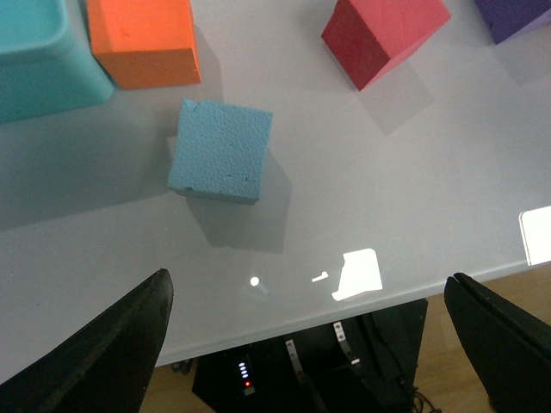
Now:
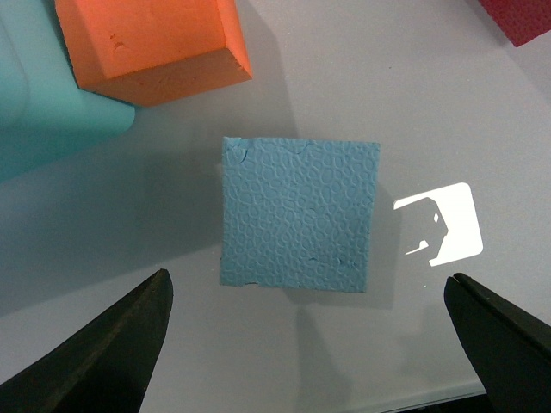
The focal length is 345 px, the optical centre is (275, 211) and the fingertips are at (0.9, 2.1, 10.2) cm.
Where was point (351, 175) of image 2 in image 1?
[256, 128]
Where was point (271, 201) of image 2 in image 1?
[207, 137]
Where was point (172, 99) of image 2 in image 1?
[142, 86]
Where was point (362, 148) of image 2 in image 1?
[263, 113]
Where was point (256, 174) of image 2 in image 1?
[200, 120]
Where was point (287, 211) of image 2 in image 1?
[216, 144]
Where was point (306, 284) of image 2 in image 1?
[223, 191]
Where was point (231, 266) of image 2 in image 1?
[176, 175]
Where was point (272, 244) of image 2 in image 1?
[205, 164]
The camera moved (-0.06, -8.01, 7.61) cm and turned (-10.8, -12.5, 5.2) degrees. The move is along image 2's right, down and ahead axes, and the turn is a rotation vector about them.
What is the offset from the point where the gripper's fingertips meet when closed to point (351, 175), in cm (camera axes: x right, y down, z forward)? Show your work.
Same point in image 1: (256, 128)
Lens distortion: small
Corrected for the turn = (256, 128) rotated by (10.8, 12.5, -5.2) degrees = (322, 52)
Disparity in y = 52 - 175 = -123 px
Pixels from centre = 52 - 211 = -159 px
Depth = (focal length * move down - pixels from centre * move ahead) / disparity = (345 * (-8.01) - (-159) * 7.61) / (-123) = (-2763.45 - (-1209.99)) / (-123) = -1553.46 / (-123) = 12.6 cm
Right of the camera = (x - centre x) * depth / focal length = (351 - 275) * 12.6 / 345 = 2.8 cm
Down from the camera = (y - centre y) * depth / focal length = (175 - 211) * 12.6 / 345 = -1.3 cm
From the fingertips = (right, down, depth) - fingertips = (2.8, -1.3, 12.6) - (0.9, 2.1, 10.2) = (1.9, -3.4, 2.4) cm
Between the fingers? no
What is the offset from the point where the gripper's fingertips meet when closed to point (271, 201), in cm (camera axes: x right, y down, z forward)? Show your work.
Same point in image 1: (207, 137)
Lens distortion: small
Corrected for the turn = (207, 137) rotated by (10.8, 12.5, -5.2) degrees = (272, 71)
Disparity in y = 71 - 201 = -130 px
Pixels from centre = 71 - 211 = -140 px
Depth = (focal length * move down - pixels from centre * move ahead) / disparity = (345 * (-8.01) - (-140) * 7.61) / (-130) = (-2763.45 - (-1065.4)) / (-130) = -1698.05 / (-130) = 13.1 cm
Right of the camera = (x - centre x) * depth / focal length = (271 - 275) * 13.1 / 345 = -0.2 cm
Down from the camera = (y - centre y) * depth / focal length = (201 - 211) * 13.1 / 345 = -0.4 cm
From the fingertips = (right, down, depth) - fingertips = (-0.2, -0.4, 13.1) - (0.9, 2.1, 10.2) = (-1.1, -2.5, 2.9) cm
Between the fingers? no
